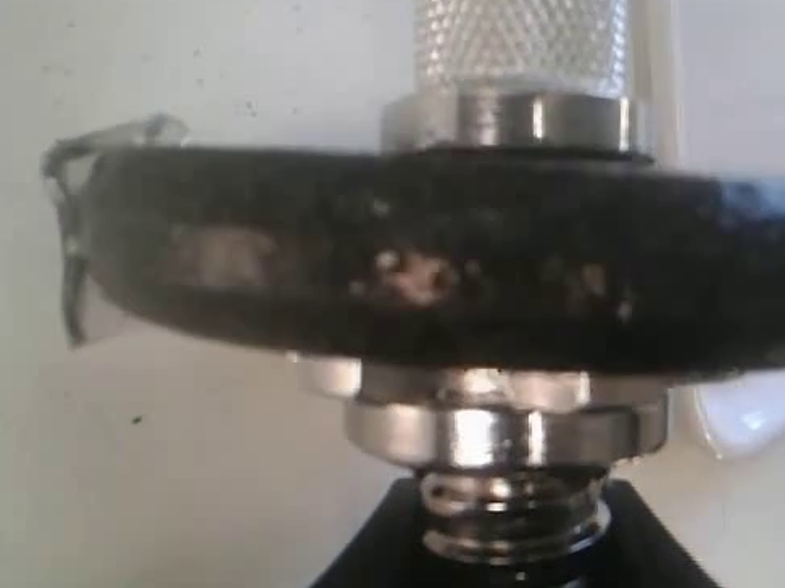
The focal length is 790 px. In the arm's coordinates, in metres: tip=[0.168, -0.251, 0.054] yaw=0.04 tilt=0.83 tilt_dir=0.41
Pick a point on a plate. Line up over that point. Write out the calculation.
Plate: pixel (503, 273)
Where the gripper would land: (373, 491)
Offset right in the image ≈ -0.045 m (measured in the arm's xy plane; from this camera angle, the point appears right of the landing spot)
Offset up in the image ≈ 0.041 m
Image right, in the arm's axes = (cos(yaw), sin(yaw)) = (cos(0.04), sin(0.04)) = (0.999, 0.040)
Image up, in the arm's axes = (-sin(yaw), cos(yaw)) = (-0.040, 0.999)
Move = offset right × image right + offset up × image up = -0.045 × (0.999, 0.040) + 0.041 × (-0.040, 0.999) = (-0.047, 0.039) m
New position = tip + move = (0.168, -0.251) + (-0.047, 0.039) = (0.121, -0.212) m
Length of the move = √((-0.047)² + 0.039²) = 0.061 m
Lined up already (within 0.02 m)? 0.061 ≥ 0.02, so no
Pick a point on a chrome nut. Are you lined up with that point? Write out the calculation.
Chrome nut: pixel (503, 432)
Where the gripper would land: (373, 491)
Offset right in the image ≈ -0.031 m (measured in the arm's xy plane; from this camera angle, the point appears right of the landing spot)
Offset up in the image ≈ 0.026 m
Image right, in the arm's axes = (cos(yaw), sin(yaw)) = (cos(0.04), sin(0.04)) = (0.999, 0.040)
Image up, in the arm's axes = (-sin(yaw), cos(yaw)) = (-0.040, 0.999)
Move = offset right × image right + offset up × image up = -0.031 × (0.999, 0.040) + 0.026 × (-0.040, 0.999) = (-0.032, 0.025) m
New position = tip + move = (0.168, -0.251) + (-0.032, 0.025) = (0.136, -0.226) m
Length of the move = √((-0.032)² + 0.025²) = 0.041 m
Lined up (within 0.02 m)? 0.041 ≥ 0.02, so no
